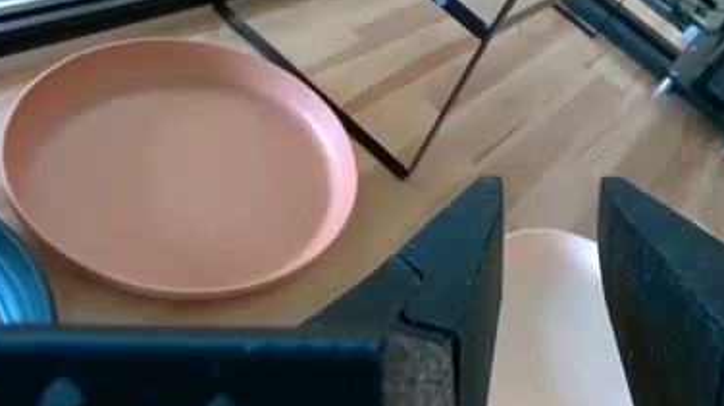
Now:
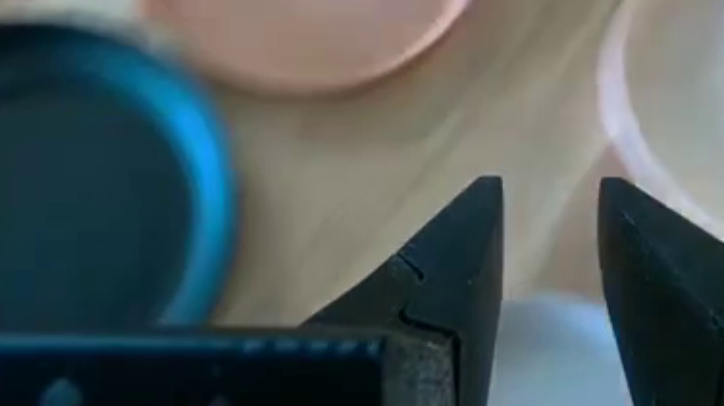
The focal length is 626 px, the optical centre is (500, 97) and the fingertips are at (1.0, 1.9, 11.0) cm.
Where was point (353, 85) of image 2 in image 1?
[201, 295]
